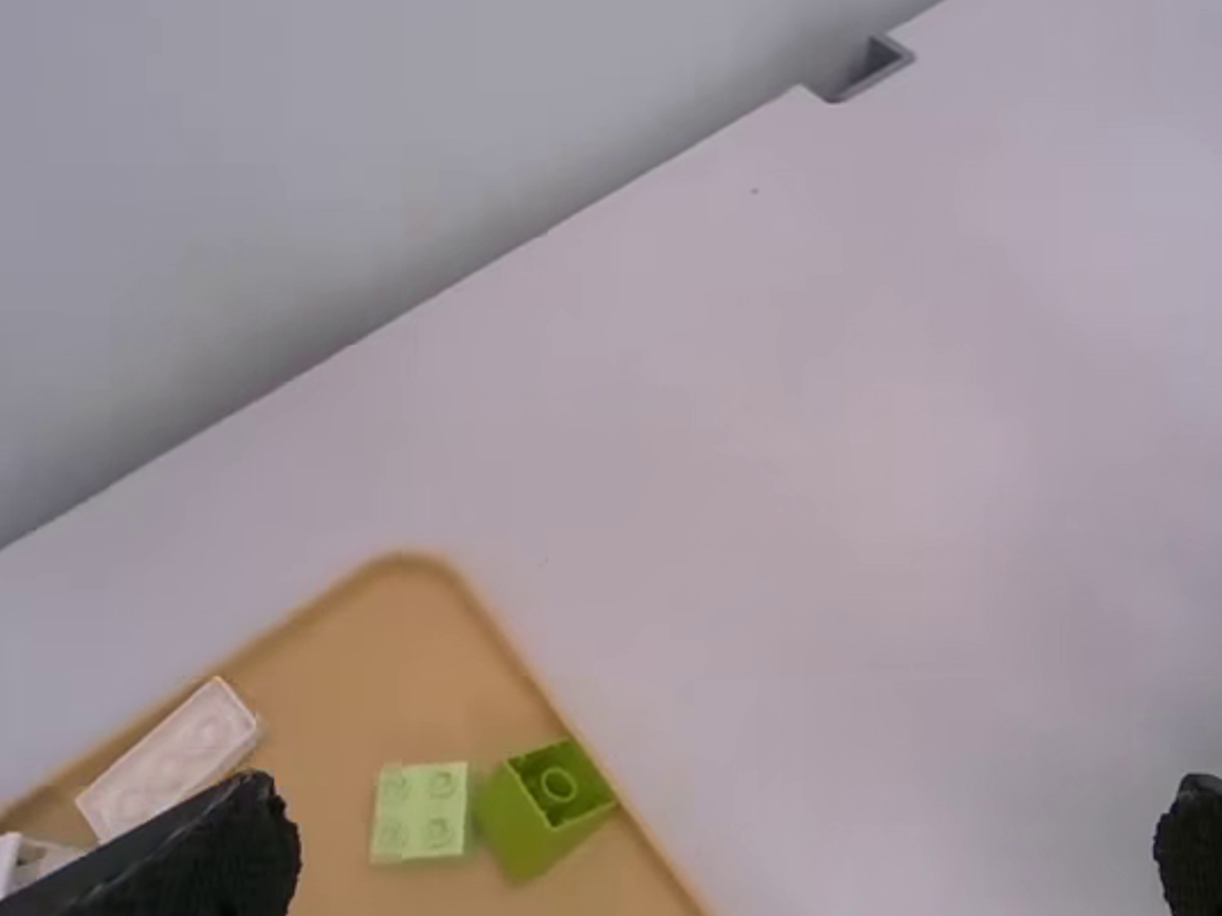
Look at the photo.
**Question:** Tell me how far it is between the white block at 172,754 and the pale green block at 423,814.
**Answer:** 4.2 in

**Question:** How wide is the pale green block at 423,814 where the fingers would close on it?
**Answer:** 1.4 in

